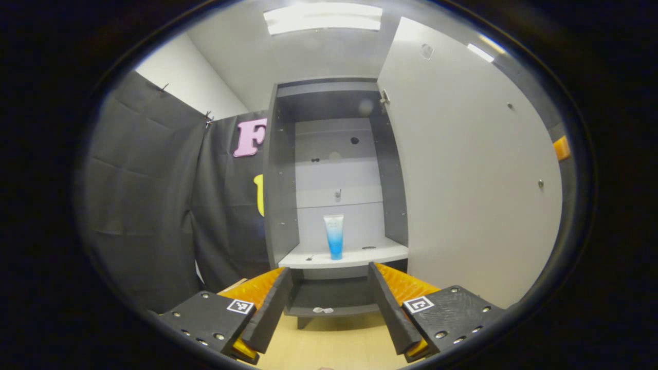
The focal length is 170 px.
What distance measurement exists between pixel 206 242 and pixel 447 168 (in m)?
1.24

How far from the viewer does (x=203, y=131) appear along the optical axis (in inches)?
39.97

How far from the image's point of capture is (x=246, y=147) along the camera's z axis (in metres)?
1.03

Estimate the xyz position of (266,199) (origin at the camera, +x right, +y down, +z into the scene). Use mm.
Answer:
(-155, 36, 398)

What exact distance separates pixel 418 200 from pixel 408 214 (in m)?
0.06

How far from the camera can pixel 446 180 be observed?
0.762 ft

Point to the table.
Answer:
[334, 344]

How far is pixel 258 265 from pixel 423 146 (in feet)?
3.45

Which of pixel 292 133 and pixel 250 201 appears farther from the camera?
pixel 250 201

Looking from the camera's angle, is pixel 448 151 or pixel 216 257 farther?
pixel 216 257

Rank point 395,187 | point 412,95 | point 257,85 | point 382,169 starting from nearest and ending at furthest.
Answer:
1. point 412,95
2. point 395,187
3. point 382,169
4. point 257,85

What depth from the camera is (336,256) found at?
403 mm

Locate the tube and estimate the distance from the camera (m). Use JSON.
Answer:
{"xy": [334, 236], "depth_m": 0.416}

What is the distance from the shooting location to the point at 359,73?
1.75 metres

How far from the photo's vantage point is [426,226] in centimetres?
29.4

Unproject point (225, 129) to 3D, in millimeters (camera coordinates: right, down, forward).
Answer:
(-823, -528, 1066)

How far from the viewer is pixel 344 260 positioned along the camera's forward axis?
0.38 meters

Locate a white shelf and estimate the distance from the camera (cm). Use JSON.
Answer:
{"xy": [345, 256], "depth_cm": 42.2}

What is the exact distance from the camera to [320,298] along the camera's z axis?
0.44 meters

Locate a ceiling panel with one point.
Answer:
[322, 18]

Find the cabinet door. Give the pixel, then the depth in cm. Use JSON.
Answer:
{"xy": [462, 164], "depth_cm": 18.8}

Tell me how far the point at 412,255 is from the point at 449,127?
340 millimetres
